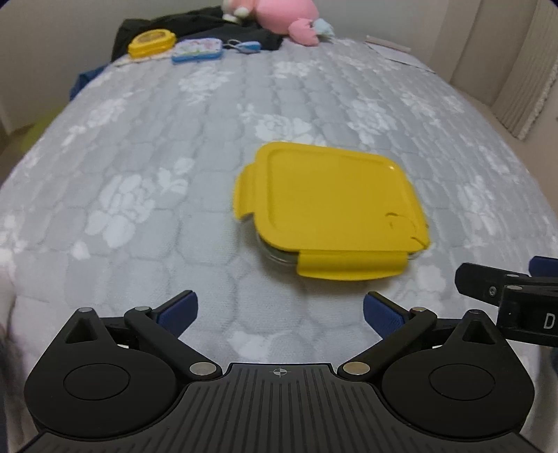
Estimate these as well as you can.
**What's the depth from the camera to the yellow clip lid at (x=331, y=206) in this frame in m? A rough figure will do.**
About 0.26 m

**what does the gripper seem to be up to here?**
it looks like it's lining up to handle a container or its lid, though it isn't holding anything yet.

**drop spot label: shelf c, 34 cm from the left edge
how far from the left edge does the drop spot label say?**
the label says 34 cm from the left edge.

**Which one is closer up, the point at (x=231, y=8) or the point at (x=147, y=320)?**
The point at (x=147, y=320)

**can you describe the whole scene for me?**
a black two-fingered gripper reaches in over a pale, quilted floral cover. a container with a yellow lid sits in the middle, and there's a pink plush-looking thing, some dark fabric and a few small colourful items at the far end. part of a black cylindrical device pokes in from the right.

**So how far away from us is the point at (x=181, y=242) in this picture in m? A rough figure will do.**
About 0.29 m

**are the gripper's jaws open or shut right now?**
the jaws are open, with a clear gap between the two black pads.

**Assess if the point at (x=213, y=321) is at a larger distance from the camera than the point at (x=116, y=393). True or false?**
True

